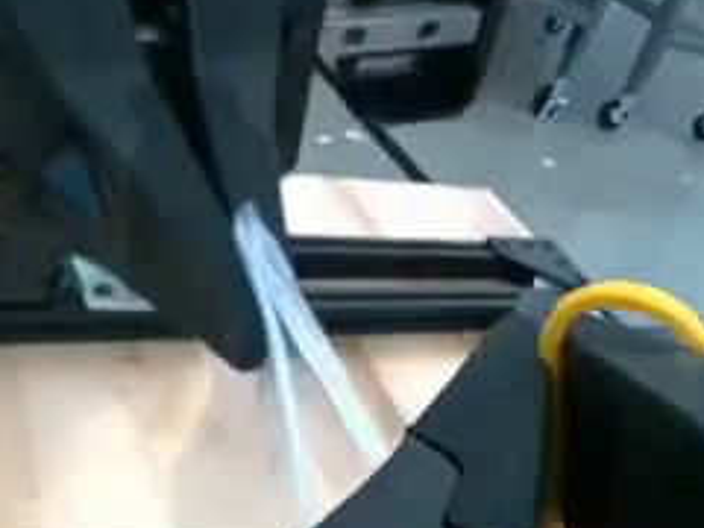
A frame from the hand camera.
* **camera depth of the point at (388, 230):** 0.67 meters
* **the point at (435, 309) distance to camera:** 0.58 meters
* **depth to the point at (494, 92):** 3.34 meters
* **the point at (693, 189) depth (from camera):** 3.19 meters
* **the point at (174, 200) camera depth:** 0.16 meters
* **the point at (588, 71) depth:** 3.64 meters
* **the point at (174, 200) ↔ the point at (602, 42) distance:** 3.87 meters
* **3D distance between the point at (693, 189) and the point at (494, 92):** 0.78 meters
